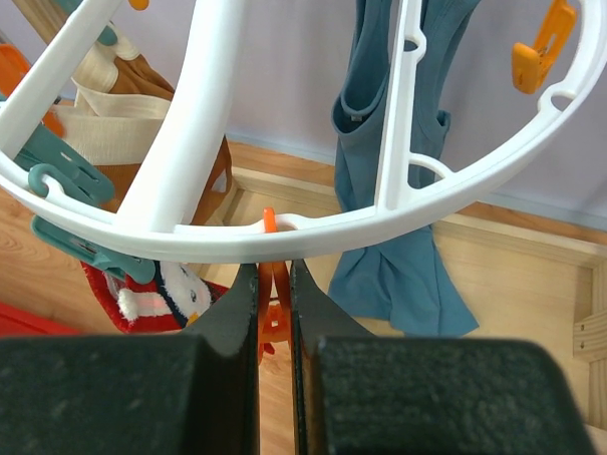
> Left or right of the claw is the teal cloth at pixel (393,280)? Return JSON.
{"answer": "right"}
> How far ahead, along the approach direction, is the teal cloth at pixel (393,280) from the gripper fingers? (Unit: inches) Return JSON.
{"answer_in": 7.8}
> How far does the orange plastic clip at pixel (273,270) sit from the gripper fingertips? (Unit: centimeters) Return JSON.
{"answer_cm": 2.4}
